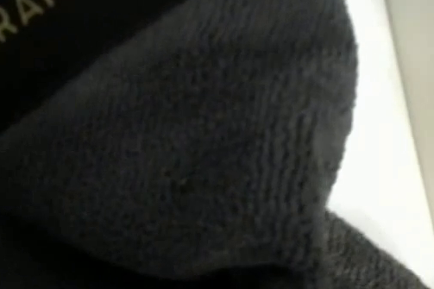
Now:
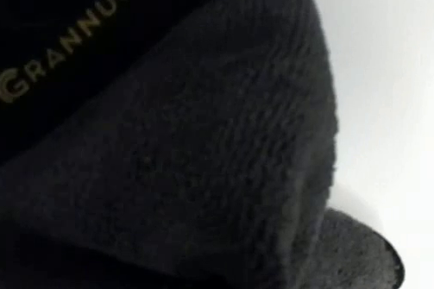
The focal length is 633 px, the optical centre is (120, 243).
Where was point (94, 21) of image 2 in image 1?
moved
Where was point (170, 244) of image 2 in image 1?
moved
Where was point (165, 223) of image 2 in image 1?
moved
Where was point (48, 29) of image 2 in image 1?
moved
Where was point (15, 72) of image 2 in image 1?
moved
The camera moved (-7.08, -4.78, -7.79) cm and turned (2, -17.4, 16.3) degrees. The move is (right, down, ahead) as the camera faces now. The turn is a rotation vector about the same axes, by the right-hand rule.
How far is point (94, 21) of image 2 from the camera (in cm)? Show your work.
Same point in image 1: it moved, so can't triangulate
Depth by eye ≈ 19.3 cm
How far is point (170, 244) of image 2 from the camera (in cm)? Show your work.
Same point in image 1: it moved, so can't triangulate
Depth by eye ≈ 14.2 cm
